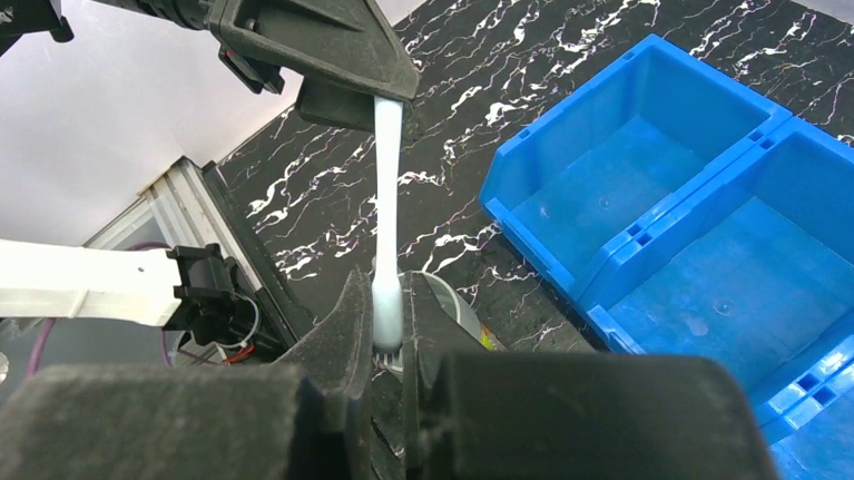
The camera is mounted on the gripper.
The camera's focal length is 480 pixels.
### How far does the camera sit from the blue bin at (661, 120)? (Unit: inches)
I'd say 21.4in.

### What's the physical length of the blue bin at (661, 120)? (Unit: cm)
I'd put the blue bin at (661, 120) at 24.7cm.

